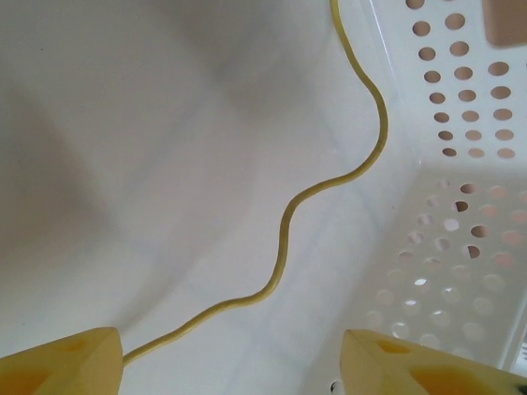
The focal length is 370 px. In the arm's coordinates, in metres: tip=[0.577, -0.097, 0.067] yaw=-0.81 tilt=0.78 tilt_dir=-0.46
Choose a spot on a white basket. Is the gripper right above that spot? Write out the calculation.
White basket: at (191, 104)
Spot straight below the gripper: (137, 288)
Gap right in the image ≈ 0.025 m
Gap up in the image ≈ 0.062 m
Image right, in the arm's axes = (cos(yaw), sin(yaw)) = (cos(-0.81), sin(-0.81)) = (0.689, -0.724)
Image up, in the arm's axes = (-sin(yaw), cos(yaw)) = (0.724, 0.689)
Move = gap right × image right + gap up × image up = 0.025 × (0.689, -0.724) + 0.062 × (0.724, 0.689) = (0.062, 0.025) m
Target = tip + move = (0.577, -0.097) + (0.062, 0.025) = (0.639, -0.072) m
Distance to move = √(0.062² + 0.025²) = 0.067 m
Lined up (within 0.02 m)? 0.067 ≥ 0.02, so no
